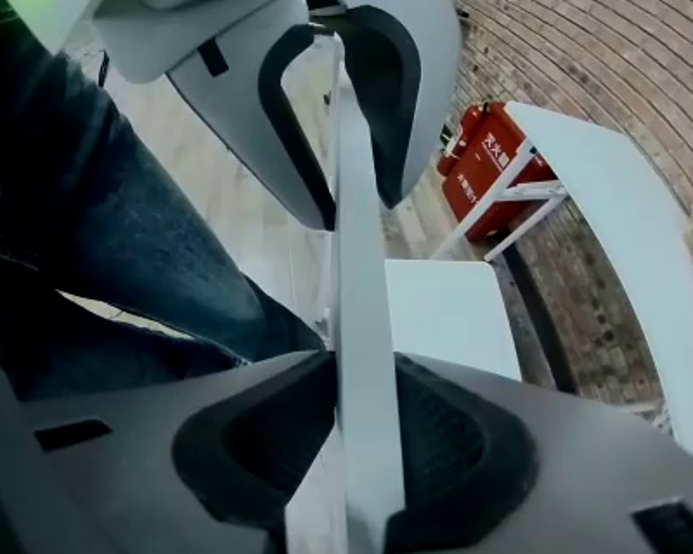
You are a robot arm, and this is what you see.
depth reading for the spot at pixel (440,44) ... 7.2 cm
depth reading for the spot at pixel (312,97) ... 143.1 cm
depth reading for the spot at pixel (572,343) ... 85.5 cm
depth reading for the spot at pixel (156,89) ... 130.0 cm
depth reading for the spot at pixel (442,203) ... 122.0 cm
depth reading for the spot at pixel (385,338) ... 9.7 cm
the spot at pixel (581,87) depth value ... 57.0 cm
